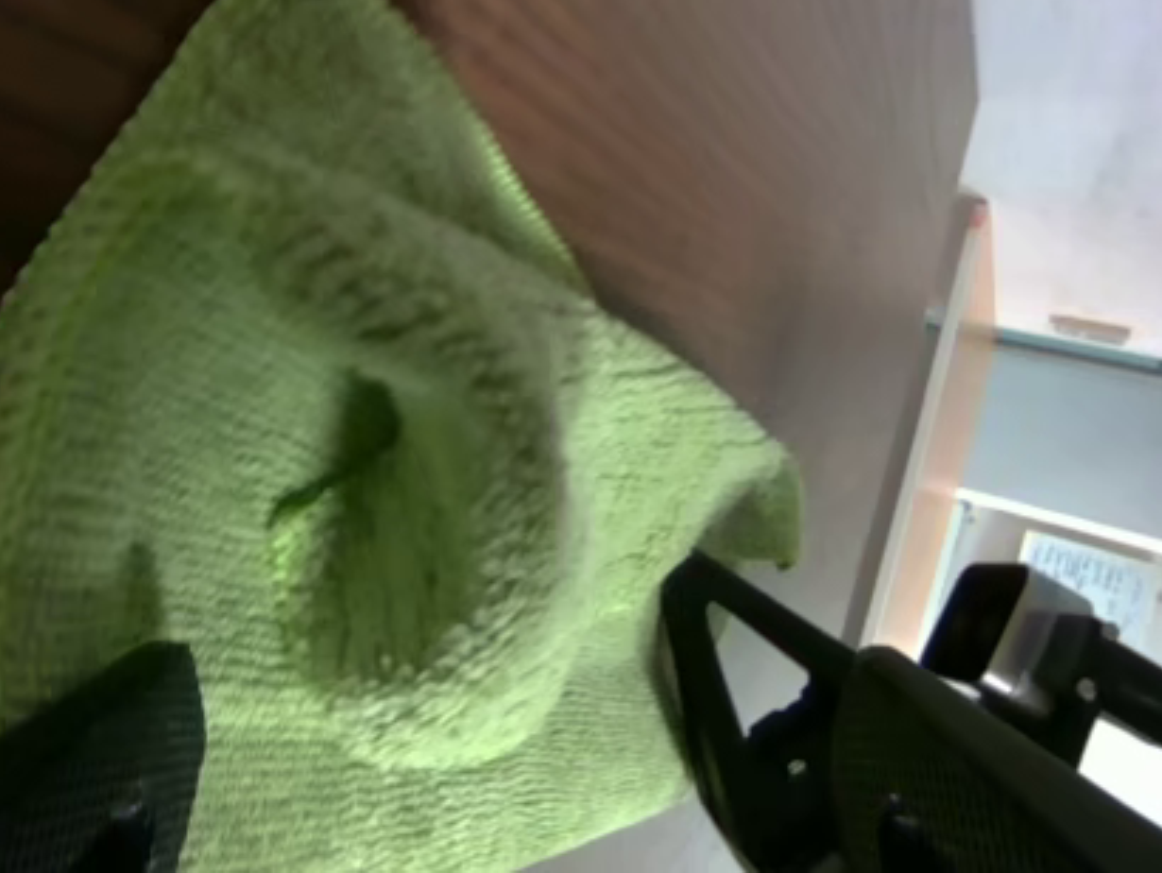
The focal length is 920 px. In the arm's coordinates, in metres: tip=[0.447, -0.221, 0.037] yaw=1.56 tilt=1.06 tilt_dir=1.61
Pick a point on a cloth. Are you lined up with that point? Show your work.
Cloth: at (318, 452)
Going straight down, the gripper lands at: (406, 650)
Error right in the image ~ 0.012 m (measured in the arm's xy plane; from this camera angle, the point appears left of the landing spot)
Error up in the image ~ 0.013 m
Image right, in the arm's axes = (cos(yaw), sin(yaw)) = (cos(1.56), sin(1.56)) = (0.011, 1.000)
Image up, in the arm's axes = (-sin(yaw), cos(yaw)) = (-1.000, 0.011)
Move = error right * image right + error up * image up = 0.012 * (0.011, 1.000) + 0.013 * (-1.000, 0.011) = (-0.013, 0.012) m
Target = tip + move = (0.447, -0.221) + (-0.013, 0.012) = (0.434, -0.209) m
Length of the move = sqrt((-0.013)**2 + 0.012**2) = 0.018 m
Lined up (within 0.02 m)? 0.018 < 0.02, so yes
